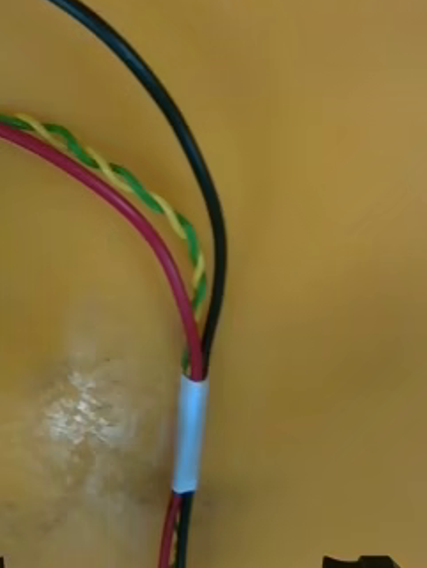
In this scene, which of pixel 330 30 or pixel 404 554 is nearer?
pixel 330 30

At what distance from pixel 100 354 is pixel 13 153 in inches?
1.44

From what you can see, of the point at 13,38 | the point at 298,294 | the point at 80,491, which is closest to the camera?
the point at 13,38

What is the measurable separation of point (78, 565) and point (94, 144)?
8.9 centimetres

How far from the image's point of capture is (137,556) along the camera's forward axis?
14.1 cm

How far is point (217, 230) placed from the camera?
102 millimetres

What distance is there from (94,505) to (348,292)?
6.3 centimetres

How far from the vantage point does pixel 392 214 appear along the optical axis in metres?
0.104

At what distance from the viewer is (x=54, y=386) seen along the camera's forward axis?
11.7 cm

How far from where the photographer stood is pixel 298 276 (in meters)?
0.108

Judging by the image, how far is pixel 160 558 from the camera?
140 millimetres

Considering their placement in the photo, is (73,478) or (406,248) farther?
(73,478)

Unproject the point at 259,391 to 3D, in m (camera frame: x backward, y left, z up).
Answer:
(-0.120, -0.008, -0.018)

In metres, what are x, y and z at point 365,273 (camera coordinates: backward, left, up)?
(-0.109, -0.023, 0.002)

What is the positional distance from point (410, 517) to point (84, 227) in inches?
3.35

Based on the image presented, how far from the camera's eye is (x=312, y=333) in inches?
4.49

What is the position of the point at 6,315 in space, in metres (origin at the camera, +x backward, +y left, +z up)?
(-0.109, 0.033, -0.005)

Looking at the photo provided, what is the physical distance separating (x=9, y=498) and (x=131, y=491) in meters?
0.023

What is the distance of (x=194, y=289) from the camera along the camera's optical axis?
0.108 metres

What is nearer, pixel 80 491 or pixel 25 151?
pixel 25 151

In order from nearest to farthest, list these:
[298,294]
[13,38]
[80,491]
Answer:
[13,38] → [298,294] → [80,491]

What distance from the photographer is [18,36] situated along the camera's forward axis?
0.087 metres
